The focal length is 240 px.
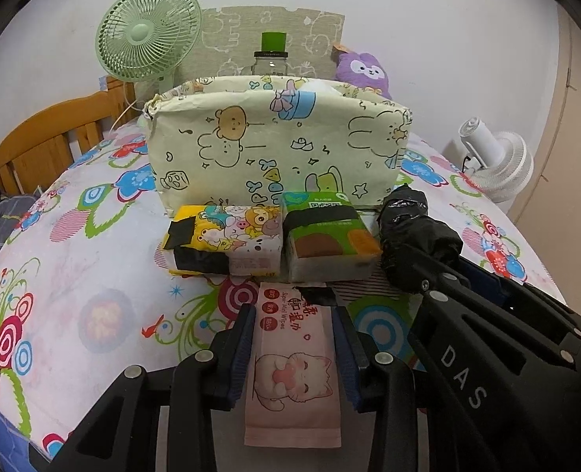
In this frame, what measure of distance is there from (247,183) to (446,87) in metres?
0.796

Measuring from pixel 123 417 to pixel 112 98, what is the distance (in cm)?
72.6

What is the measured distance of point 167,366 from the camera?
0.100 metres

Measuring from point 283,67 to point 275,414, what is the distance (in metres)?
0.547

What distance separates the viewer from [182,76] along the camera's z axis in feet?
1.619

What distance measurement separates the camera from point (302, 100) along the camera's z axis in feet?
0.446

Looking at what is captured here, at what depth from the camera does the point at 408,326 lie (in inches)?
5.03

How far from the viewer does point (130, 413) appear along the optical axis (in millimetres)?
42

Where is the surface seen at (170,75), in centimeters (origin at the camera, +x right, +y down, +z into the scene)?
(-25.9, -35.3, 39.4)

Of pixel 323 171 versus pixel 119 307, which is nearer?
pixel 119 307

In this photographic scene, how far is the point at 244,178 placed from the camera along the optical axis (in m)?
0.169

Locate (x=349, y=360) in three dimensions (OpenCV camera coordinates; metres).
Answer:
(0.021, 0.044, 0.076)

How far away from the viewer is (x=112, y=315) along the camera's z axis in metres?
0.116

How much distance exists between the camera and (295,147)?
0.159 m

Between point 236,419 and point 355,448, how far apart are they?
2.26 inches

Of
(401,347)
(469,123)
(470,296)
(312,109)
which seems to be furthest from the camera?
(469,123)

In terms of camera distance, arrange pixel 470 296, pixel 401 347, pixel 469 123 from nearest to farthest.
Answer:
pixel 470 296, pixel 401 347, pixel 469 123

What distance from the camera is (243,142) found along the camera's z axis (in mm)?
151

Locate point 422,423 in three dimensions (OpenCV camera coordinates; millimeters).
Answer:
(67, 93, 81)

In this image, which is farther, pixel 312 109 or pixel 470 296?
pixel 312 109

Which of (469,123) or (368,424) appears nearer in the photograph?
(368,424)

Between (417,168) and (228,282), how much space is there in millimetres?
307

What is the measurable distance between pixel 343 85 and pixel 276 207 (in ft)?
0.676
